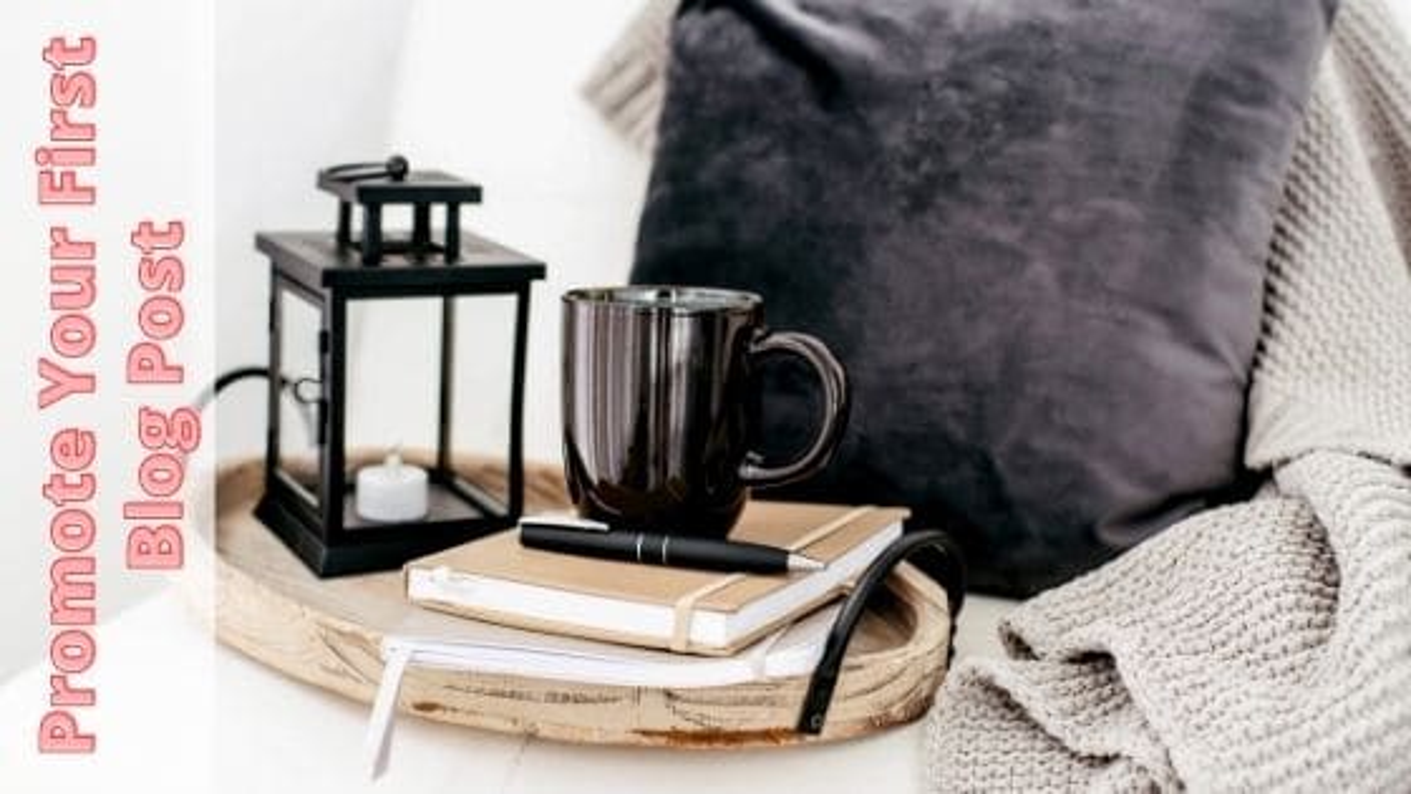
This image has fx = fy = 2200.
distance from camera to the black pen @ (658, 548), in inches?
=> 36.2
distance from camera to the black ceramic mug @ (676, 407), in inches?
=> 37.1
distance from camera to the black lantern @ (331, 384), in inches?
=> 40.1
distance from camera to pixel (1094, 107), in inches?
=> 41.7
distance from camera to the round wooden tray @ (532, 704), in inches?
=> 35.2
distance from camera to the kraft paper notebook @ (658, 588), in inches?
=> 34.9
